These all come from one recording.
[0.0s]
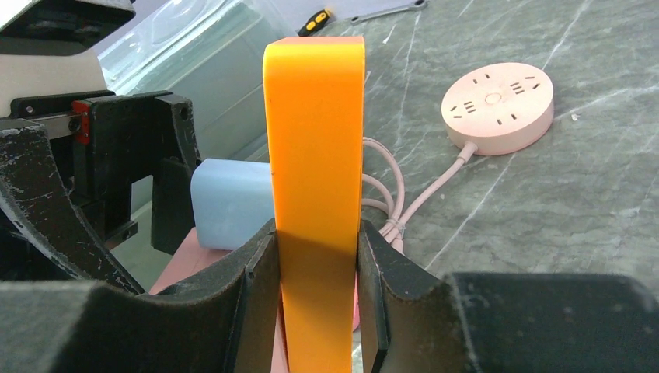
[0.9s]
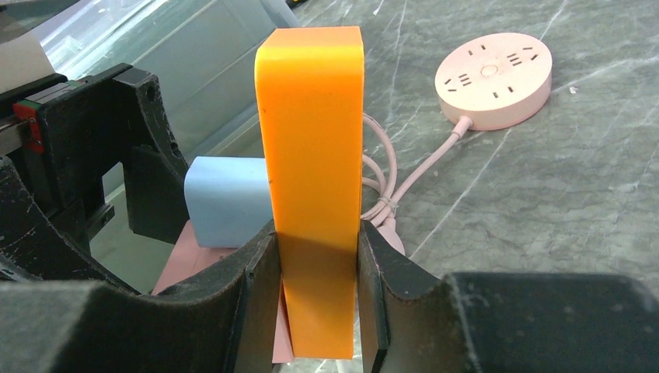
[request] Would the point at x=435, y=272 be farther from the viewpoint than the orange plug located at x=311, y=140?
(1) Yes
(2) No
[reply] 1
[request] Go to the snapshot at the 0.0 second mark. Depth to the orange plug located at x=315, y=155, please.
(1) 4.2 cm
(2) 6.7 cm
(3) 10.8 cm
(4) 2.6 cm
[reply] 3
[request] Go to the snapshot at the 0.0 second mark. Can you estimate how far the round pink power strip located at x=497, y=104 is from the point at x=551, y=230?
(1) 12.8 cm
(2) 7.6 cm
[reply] 1
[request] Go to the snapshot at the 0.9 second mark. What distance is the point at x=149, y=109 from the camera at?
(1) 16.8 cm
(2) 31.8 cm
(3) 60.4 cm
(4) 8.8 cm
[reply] 1
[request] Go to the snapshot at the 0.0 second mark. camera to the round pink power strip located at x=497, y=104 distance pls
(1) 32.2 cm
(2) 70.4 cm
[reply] 1
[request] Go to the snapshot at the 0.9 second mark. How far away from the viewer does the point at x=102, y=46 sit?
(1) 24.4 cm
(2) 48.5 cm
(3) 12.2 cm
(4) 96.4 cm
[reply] 1
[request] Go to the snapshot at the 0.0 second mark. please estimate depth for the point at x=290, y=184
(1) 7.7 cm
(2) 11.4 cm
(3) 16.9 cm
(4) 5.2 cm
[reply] 2
